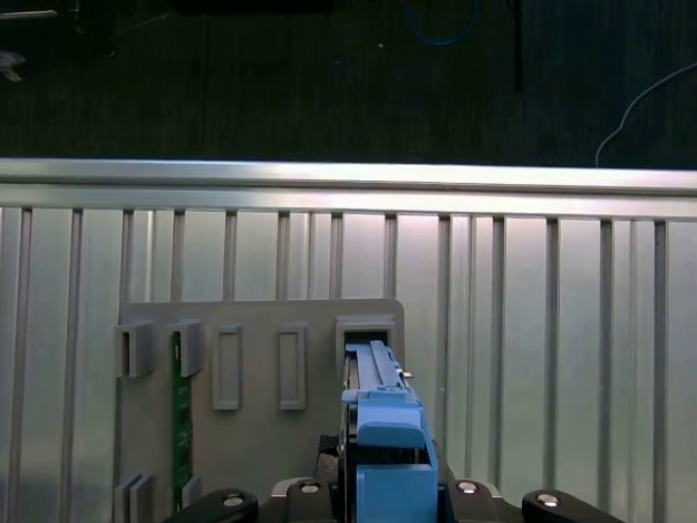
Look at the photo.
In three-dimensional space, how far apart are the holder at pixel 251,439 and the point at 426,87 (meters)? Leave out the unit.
1.035
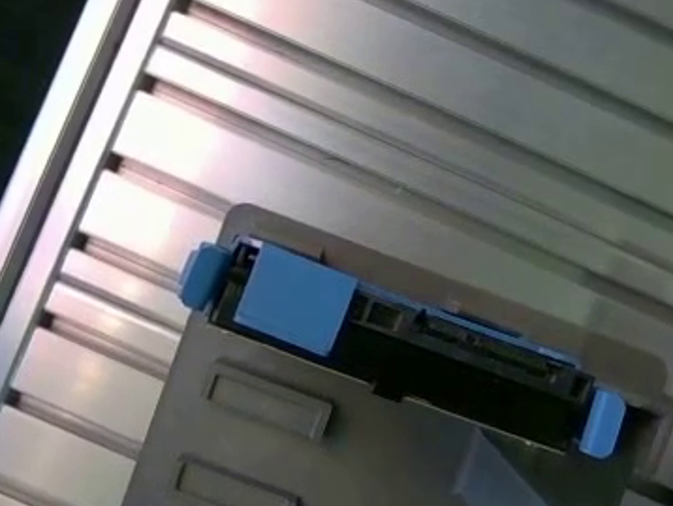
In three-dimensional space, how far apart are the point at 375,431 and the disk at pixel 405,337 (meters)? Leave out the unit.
0.159
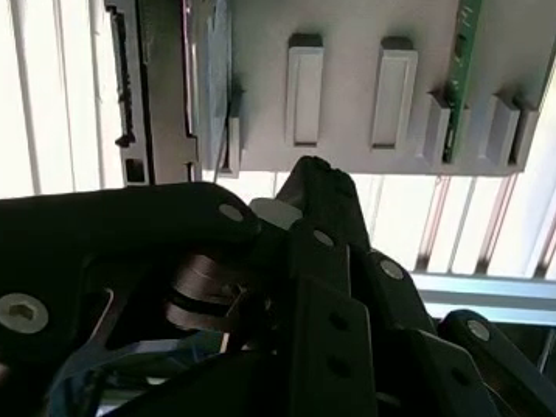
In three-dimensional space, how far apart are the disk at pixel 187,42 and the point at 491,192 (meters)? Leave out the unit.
0.250
